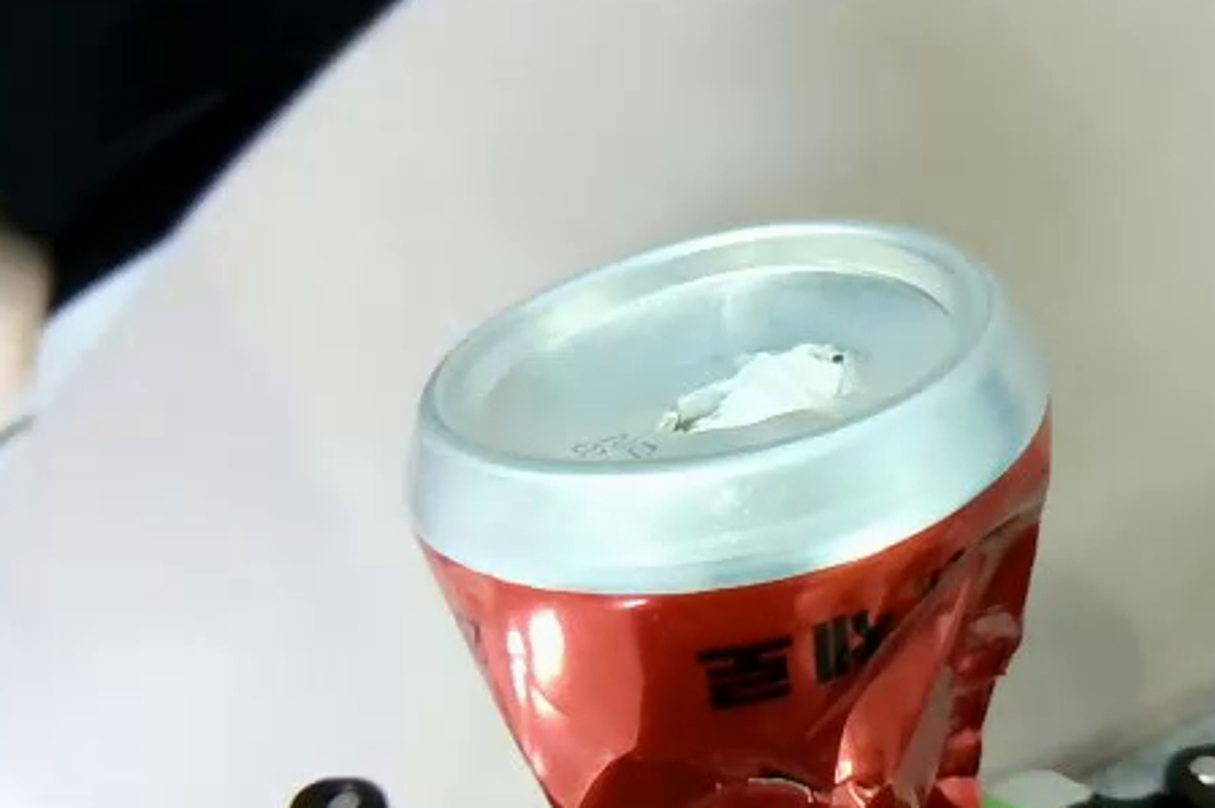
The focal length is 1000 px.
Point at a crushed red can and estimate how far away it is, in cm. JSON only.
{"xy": [733, 475], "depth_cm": 7.7}
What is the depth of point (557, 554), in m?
0.080
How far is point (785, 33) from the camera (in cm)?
18.5
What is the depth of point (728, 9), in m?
0.184
